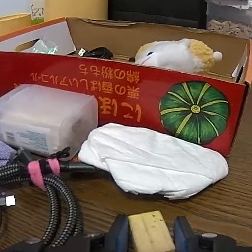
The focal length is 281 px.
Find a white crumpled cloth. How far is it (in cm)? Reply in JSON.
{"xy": [155, 163], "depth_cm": 20.2}
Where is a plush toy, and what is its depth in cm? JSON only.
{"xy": [174, 56], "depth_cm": 26.7}
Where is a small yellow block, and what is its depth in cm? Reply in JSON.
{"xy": [151, 237], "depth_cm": 13.0}
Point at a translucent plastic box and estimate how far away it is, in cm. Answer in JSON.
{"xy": [41, 118], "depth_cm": 20.9}
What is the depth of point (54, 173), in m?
0.188
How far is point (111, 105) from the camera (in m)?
0.251
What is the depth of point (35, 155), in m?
0.223
